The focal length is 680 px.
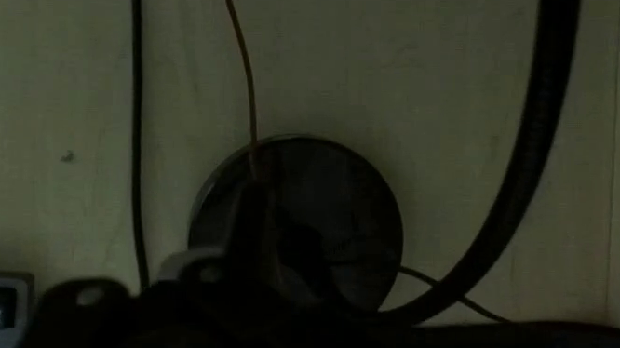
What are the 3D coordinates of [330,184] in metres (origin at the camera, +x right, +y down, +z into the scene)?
(0.011, 0.006, 0.371)

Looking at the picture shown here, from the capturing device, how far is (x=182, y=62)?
0.365 m

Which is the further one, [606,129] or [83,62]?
[606,129]

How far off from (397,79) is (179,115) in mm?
124

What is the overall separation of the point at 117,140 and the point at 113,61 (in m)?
0.041

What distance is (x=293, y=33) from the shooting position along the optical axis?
0.372 metres

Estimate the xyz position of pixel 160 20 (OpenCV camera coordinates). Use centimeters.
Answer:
(-7.9, -8.1, 35.9)

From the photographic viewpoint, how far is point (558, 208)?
419 millimetres

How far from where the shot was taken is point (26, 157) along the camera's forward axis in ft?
1.181

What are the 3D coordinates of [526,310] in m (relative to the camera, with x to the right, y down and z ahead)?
(0.136, 0.085, 0.429)

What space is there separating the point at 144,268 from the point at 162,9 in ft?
0.459

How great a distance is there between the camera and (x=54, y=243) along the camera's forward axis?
0.370 metres

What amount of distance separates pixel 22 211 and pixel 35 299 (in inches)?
1.86

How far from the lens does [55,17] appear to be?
350mm

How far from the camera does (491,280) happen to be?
0.420m

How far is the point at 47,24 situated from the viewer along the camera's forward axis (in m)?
0.350

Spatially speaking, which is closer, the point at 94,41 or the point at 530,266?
the point at 94,41

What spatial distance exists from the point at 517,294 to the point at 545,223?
4.7 centimetres

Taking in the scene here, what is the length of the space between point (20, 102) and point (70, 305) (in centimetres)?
27.8

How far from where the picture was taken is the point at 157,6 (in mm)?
357
